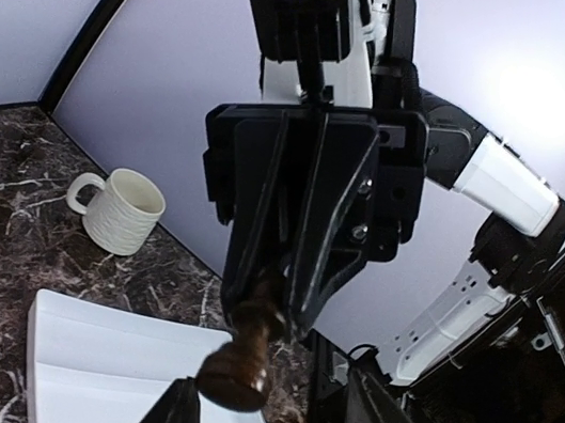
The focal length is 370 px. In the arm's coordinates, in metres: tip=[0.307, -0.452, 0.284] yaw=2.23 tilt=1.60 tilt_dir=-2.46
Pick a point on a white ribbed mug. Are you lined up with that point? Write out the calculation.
White ribbed mug: at (127, 207)
Going straight down, the gripper lands: below the image
Gap right in the image ~ -0.082 m
Gap up in the image ~ 0.347 m
Image right, in the arm's axes = (cos(yaw), sin(yaw)) = (cos(2.23), sin(2.23)) = (-0.612, 0.790)
Image up, in the arm's axes = (-sin(yaw), cos(yaw)) = (-0.790, -0.612)
Move = gap right * image right + gap up * image up = -0.082 * (-0.612, 0.790) + 0.347 * (-0.790, -0.612) = (-0.224, -0.277) m
New position = tip + move = (0.307, -0.452) + (-0.224, -0.277) = (0.083, -0.729) m
Length of the move = sqrt((-0.224)**2 + (-0.277)**2) = 0.356 m
Lined up (within 0.02 m)? 0.356 >= 0.02, so no
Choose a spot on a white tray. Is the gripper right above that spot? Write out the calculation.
White tray: at (100, 363)
Going straight down, the gripper lands: below the image
Gap right in the image ~ -0.010 m
Gap up in the image ~ 0.178 m
Image right, in the arm's axes = (cos(yaw), sin(yaw)) = (cos(2.23), sin(2.23)) = (-0.612, 0.790)
Image up, in the arm's axes = (-sin(yaw), cos(yaw)) = (-0.790, -0.612)
Move = gap right * image right + gap up * image up = -0.010 * (-0.612, 0.790) + 0.178 * (-0.790, -0.612) = (-0.135, -0.117) m
New position = tip + move = (0.307, -0.452) + (-0.135, -0.117) = (0.172, -0.569) m
Length of the move = sqrt((-0.135)**2 + (-0.117)**2) = 0.179 m
Lined up (within 0.02 m)? 0.179 >= 0.02, so no
